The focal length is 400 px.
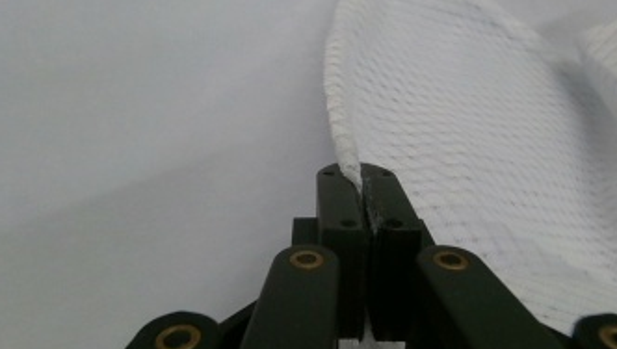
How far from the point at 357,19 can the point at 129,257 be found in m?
0.140

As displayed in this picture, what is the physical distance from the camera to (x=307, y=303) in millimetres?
64

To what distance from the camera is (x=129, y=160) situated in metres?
0.132

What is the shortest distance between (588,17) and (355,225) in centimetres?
28.5

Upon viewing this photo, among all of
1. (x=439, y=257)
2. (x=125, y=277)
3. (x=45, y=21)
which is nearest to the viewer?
(x=439, y=257)

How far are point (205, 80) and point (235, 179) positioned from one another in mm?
42

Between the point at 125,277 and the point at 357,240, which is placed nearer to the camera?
the point at 357,240

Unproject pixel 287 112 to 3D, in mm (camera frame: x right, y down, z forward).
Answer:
(-8, -24, 160)

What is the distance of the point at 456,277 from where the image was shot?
70 millimetres

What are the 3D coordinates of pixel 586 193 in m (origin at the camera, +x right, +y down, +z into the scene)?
(0.138, 0.010, 0.198)

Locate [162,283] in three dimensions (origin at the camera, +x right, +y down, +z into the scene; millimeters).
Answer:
(-43, 32, 118)

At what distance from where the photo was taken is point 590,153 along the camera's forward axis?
21.1 centimetres

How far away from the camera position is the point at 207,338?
0.060 meters

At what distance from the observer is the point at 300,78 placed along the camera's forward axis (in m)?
0.169

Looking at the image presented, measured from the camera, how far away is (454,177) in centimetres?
17.1

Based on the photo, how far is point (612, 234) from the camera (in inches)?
7.46

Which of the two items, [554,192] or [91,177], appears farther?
[554,192]

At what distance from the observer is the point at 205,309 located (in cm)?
11.8

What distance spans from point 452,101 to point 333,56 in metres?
0.066

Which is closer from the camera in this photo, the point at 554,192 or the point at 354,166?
the point at 354,166

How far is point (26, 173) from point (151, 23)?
7.2 centimetres

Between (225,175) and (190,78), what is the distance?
1.63 inches

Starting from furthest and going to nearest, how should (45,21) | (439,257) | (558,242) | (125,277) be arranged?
(558,242) → (45,21) → (125,277) → (439,257)
